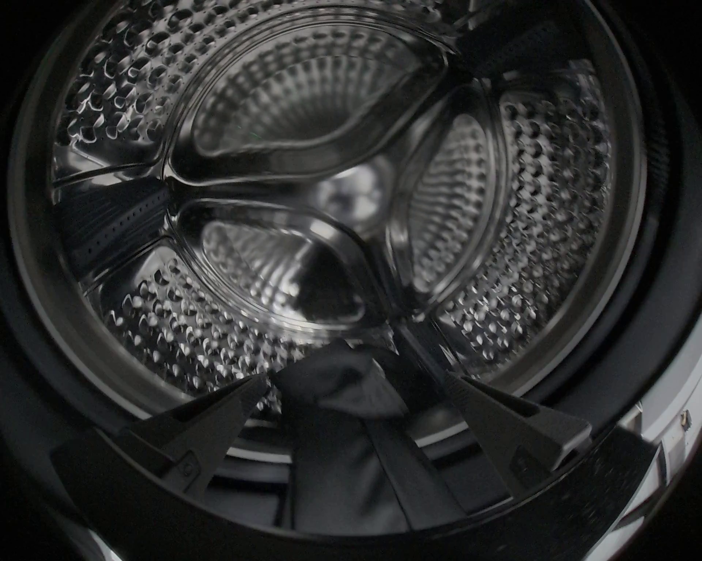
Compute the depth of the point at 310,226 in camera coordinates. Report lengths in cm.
23.0 cm.

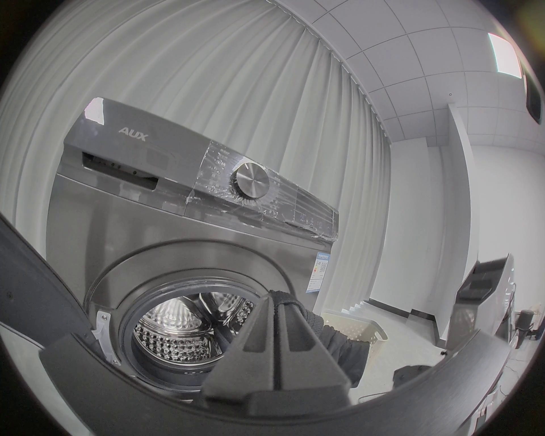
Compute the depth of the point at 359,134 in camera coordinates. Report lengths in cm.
132.4 cm.

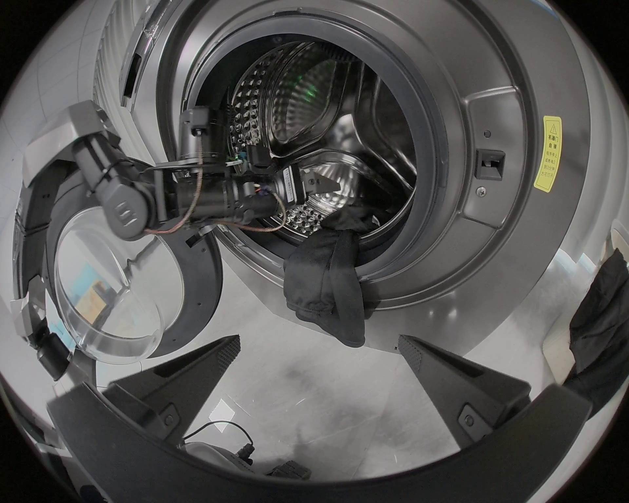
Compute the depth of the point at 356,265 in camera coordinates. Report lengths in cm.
22.6 cm.

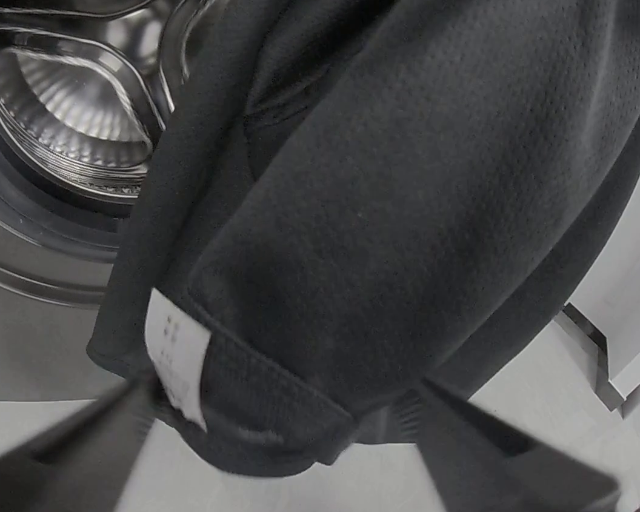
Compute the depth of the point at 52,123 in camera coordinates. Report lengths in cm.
34.6 cm.

